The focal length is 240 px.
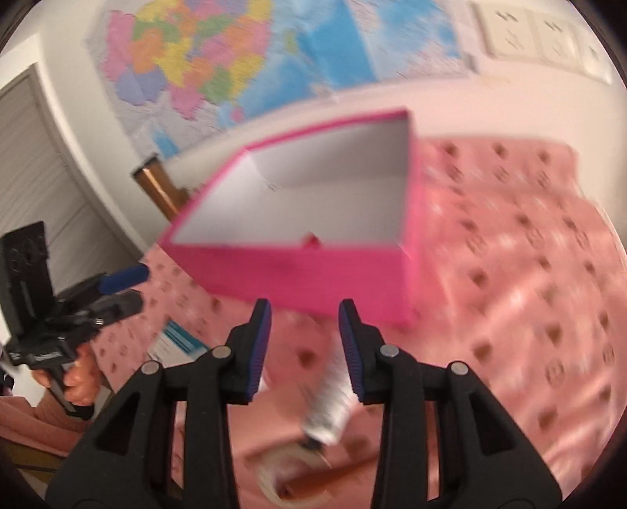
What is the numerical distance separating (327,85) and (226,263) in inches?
11.75

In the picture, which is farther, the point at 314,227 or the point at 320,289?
the point at 314,227

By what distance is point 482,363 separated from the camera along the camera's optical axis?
0.13 metres

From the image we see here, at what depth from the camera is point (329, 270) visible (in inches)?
6.23

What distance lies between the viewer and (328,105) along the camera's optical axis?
33.7 centimetres

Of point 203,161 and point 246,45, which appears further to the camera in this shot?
point 203,161

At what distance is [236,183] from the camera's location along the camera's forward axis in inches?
15.45

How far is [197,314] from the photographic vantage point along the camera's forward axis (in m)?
0.30

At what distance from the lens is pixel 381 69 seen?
0.26m

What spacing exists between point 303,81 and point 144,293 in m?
0.48

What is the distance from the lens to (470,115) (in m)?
0.24

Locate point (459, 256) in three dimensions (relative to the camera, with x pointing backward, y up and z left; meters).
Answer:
(-0.210, -0.011, -0.160)

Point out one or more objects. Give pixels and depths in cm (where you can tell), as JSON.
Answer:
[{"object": "blurred silvery tube", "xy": [329, 415], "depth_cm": 13.2}, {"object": "clear tape roll", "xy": [282, 482]}]

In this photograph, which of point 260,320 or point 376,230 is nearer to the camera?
point 260,320

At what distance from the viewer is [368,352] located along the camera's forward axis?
0.255 ft

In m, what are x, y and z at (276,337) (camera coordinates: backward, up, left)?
(-0.236, -0.095, 0.028)

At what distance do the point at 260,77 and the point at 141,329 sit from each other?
0.47 m

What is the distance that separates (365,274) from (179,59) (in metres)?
0.54
